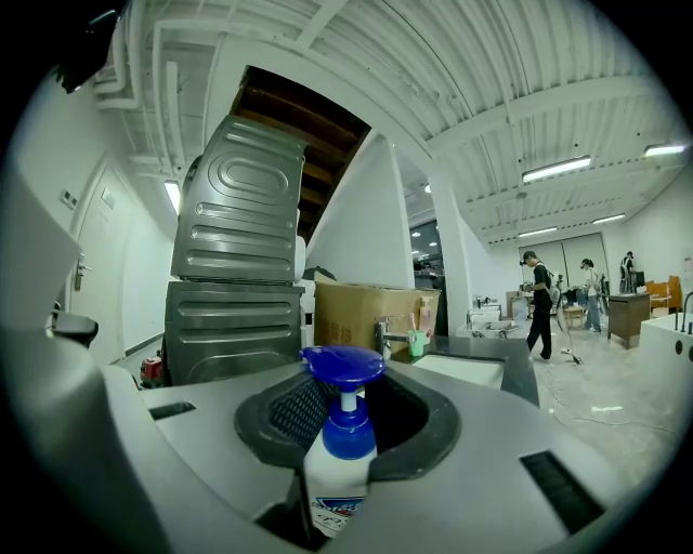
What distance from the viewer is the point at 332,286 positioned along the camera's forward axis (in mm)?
819

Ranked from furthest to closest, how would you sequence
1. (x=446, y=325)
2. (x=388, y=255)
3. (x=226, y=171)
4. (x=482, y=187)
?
(x=482, y=187) → (x=446, y=325) → (x=388, y=255) → (x=226, y=171)

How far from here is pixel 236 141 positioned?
532 millimetres

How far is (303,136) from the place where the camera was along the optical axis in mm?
1271

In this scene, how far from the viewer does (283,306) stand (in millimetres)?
639

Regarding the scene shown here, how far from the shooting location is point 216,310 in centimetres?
47.4

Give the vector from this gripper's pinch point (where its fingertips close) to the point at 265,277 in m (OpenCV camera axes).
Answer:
(-0.325, -0.053, 0.501)

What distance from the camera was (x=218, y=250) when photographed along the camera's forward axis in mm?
496

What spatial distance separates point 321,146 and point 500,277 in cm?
574.3

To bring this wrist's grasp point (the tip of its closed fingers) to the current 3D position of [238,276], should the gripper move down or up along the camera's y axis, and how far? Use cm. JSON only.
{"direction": "up", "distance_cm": 5.7}

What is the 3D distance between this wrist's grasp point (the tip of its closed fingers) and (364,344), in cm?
58.4

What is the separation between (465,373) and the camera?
40.4 cm

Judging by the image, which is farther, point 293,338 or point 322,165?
point 322,165

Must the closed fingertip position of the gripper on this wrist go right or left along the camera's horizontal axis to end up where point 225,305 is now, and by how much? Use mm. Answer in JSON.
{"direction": "left", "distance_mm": 434}

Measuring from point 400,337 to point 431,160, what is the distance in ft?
6.990

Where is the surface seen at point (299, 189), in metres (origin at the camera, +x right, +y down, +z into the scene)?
(-0.248, -0.438, 0.737)

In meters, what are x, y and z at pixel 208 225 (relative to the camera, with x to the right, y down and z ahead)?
(-0.515, -0.191, 0.473)

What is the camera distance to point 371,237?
4.738 ft

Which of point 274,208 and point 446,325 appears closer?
point 274,208

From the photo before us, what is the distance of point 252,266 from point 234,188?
338 millimetres

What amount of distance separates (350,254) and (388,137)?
130.0 centimetres

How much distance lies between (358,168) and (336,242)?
2.958ft

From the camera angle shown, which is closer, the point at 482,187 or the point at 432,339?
the point at 432,339

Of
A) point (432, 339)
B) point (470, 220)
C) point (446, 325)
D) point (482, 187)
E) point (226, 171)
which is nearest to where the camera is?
point (226, 171)

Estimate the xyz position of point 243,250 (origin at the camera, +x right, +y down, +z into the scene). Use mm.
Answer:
(-407, -104, 557)

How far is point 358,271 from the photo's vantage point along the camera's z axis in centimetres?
154.0

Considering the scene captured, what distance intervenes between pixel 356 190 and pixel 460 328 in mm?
1675
